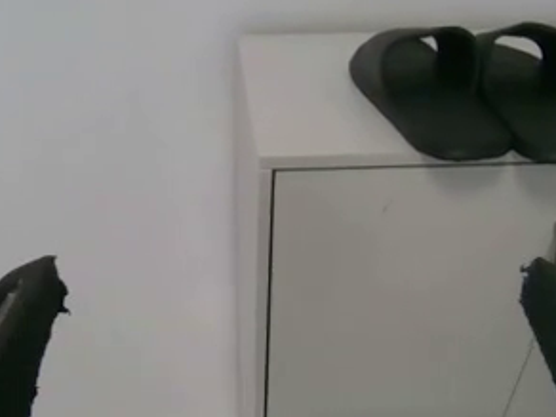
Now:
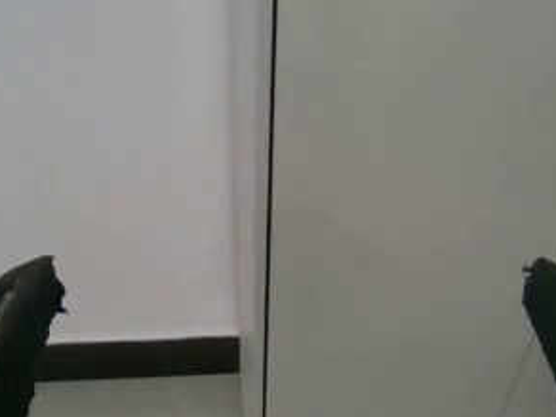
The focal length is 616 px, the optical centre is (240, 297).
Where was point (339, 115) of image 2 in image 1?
[325, 409]
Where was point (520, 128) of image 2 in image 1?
[452, 409]
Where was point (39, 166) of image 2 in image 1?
[82, 339]
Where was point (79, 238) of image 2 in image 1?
[111, 386]
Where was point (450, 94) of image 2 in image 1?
[402, 396]
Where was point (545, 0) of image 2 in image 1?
[467, 351]
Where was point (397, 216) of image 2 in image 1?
out of view
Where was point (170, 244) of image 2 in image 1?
[186, 389]
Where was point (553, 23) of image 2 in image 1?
[473, 361]
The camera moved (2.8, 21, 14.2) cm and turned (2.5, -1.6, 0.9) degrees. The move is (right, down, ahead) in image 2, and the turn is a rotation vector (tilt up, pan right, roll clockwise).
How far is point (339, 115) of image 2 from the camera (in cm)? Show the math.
Same point in image 1: (325, 409)
Lens distortion: small
With the camera's turn undone = (325, 409) rotated by (-2.5, 1.6, -0.9) degrees = (345, 436)
Disparity in y = 436 - 115 = 321 px
Pixels from centre = 436 - 297 = 139 px
Depth = (focal length · move down - pixels from centre · move ahead) / disparity = (616 · 21 - 139 · 14.2) / 321 = (12936 - 1973.8) / 321 = 10962.2 / 321 = 34.2 cm
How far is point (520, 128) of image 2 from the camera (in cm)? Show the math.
Same point in image 1: (452, 409)
Lens distortion: small
With the camera's turn undone = (452, 409) rotated by (-2.5, 1.6, -0.9) degrees = (475, 435)
Disparity in y = 435 - 128 = 307 px
Pixels from centre = 435 - 297 = 138 px
Depth = (focal length · move down - pixels from centre · move ahead) / disparity = (616 · 21 - 138 · 14.2) / 307 = (12936 - 1959.6) / 307 = 10976.4 / 307 = 35.8 cm
